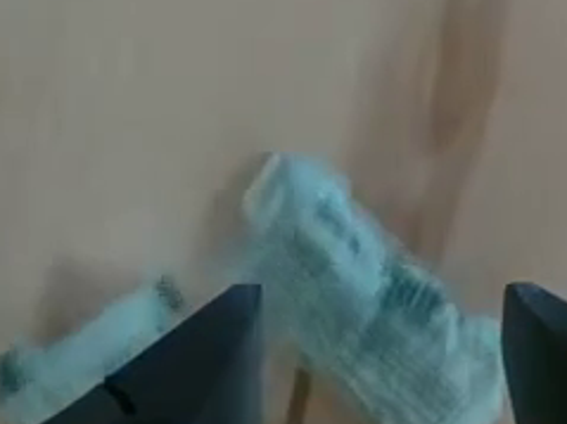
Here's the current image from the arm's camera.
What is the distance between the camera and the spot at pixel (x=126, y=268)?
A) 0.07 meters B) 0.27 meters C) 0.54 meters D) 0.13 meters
D

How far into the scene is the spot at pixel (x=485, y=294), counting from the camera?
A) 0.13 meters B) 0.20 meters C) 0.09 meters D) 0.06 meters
A

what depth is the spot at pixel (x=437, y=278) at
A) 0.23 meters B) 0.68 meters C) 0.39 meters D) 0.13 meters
D

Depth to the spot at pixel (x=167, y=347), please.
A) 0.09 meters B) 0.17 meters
A

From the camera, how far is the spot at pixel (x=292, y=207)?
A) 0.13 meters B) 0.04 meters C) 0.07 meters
A

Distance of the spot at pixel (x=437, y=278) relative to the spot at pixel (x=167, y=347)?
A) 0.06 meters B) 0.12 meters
A

